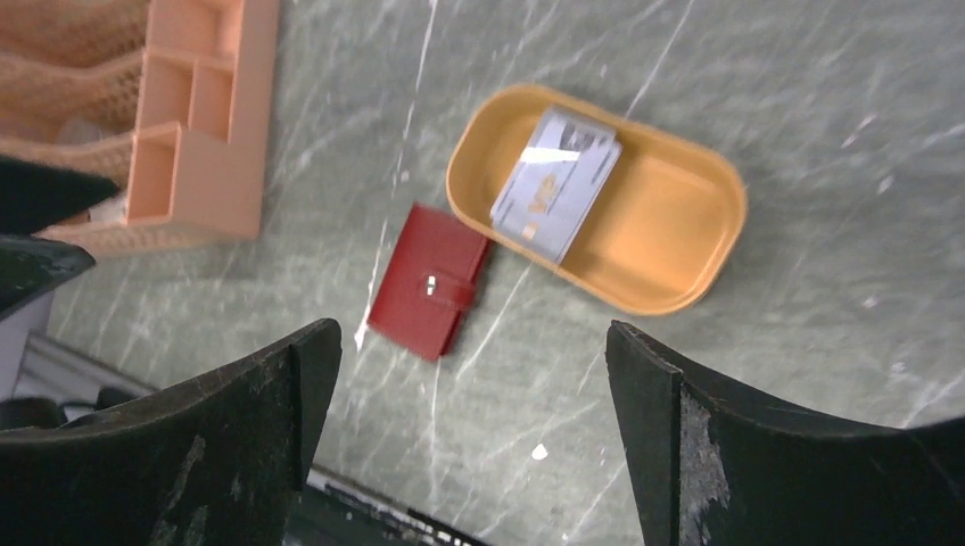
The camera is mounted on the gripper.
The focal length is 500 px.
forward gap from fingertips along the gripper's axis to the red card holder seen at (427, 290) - 14.4 cm
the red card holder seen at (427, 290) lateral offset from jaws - left: 4.2 cm
